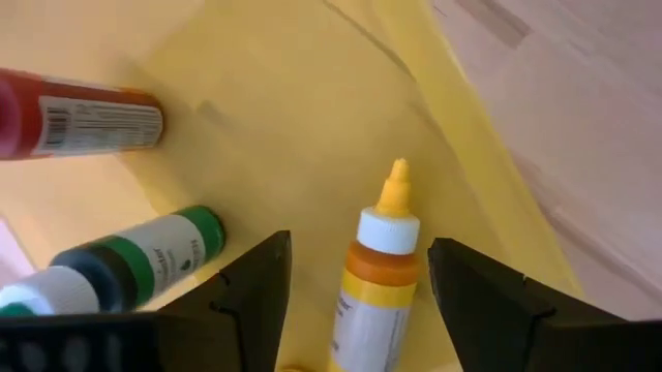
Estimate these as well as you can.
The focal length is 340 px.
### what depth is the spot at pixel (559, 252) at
About 16.0 cm

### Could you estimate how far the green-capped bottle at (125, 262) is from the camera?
About 13.0 cm

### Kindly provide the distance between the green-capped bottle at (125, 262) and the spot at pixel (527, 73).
About 18.8 cm

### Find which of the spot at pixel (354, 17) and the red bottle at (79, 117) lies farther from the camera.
The spot at pixel (354, 17)

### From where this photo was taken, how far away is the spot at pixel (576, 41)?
About 14.3 cm

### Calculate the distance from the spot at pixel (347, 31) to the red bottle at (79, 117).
About 12.4 cm

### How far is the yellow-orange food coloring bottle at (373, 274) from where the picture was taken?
About 14.6 cm

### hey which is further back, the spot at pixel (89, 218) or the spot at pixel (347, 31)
The spot at pixel (89, 218)

